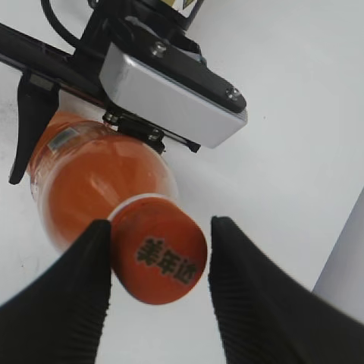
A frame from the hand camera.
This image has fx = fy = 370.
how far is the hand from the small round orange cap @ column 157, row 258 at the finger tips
16mm
